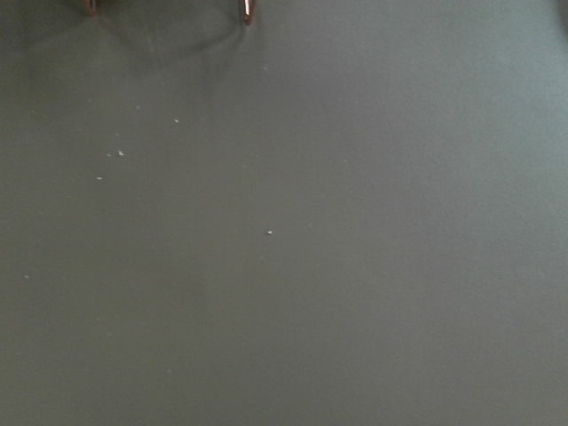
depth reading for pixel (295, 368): 24.3 cm
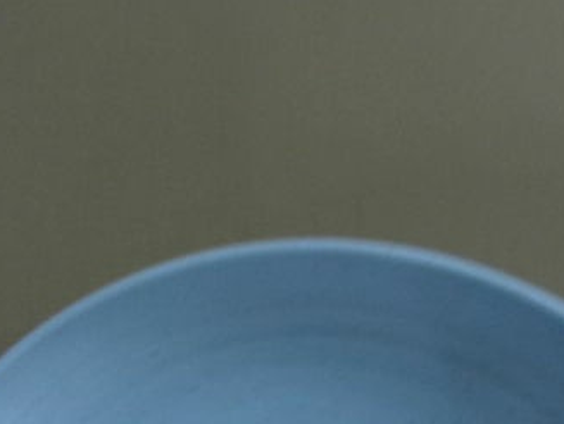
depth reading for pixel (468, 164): 20.1 cm
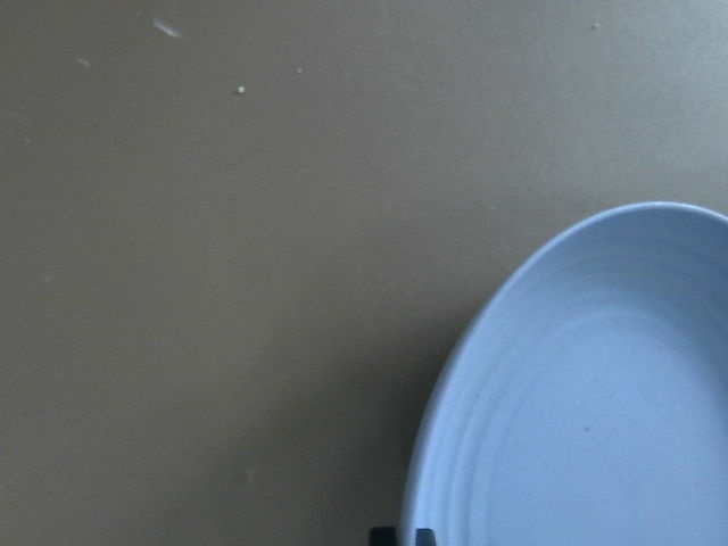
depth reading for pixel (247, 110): 19.0 cm
